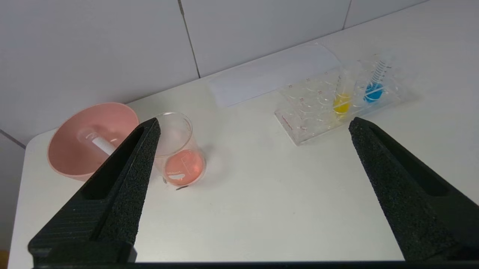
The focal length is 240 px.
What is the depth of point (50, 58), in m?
0.412
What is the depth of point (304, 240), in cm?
34.7
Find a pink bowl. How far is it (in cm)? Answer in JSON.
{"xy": [71, 149], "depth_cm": 42.3}
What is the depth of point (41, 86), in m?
0.438
